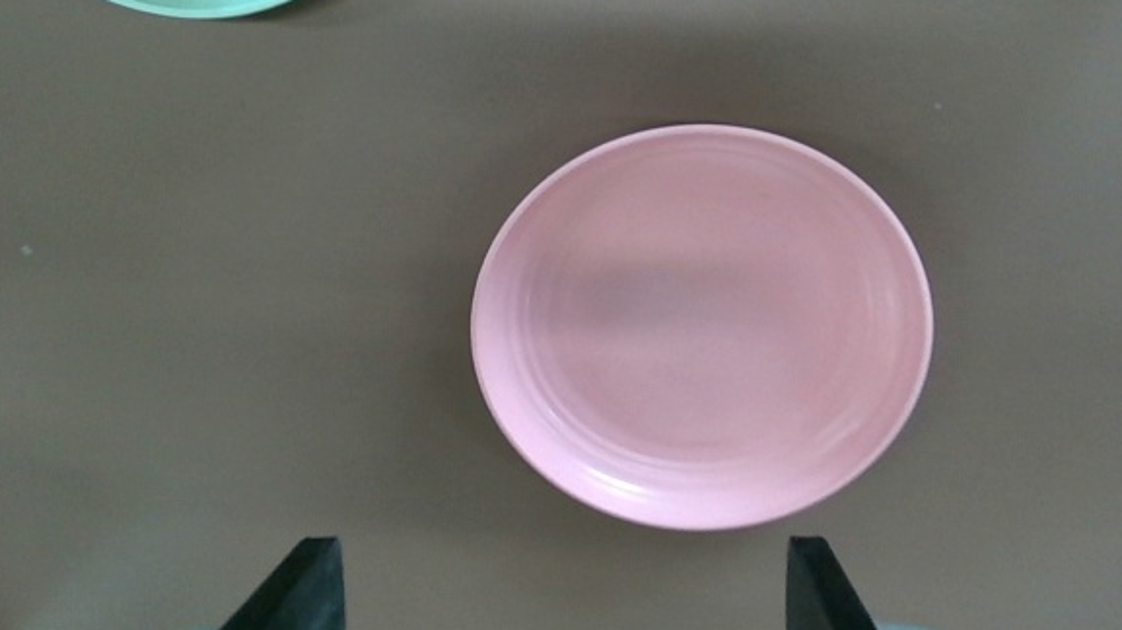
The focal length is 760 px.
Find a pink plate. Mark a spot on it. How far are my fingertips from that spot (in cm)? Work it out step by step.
Where the fingertips would meet: at (567, 554), depth: about 16.4 cm
Pink plate: at (701, 319), depth: about 34.9 cm
Ahead = object depth - fingertip depth = 34.9 - 16.4 = 18.5 cm
Right of the fingertips: about 5.0 cm
Down from the fingertips: about -3.9 cm
Distance = sqrt(ahead^2 + right^2 + down^2) = sqrt(18.5^2 + 5.0^2 + (-3.9)^2) = 19.6 cm
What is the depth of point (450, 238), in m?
0.34
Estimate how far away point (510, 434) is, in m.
0.35
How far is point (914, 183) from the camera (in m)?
0.32
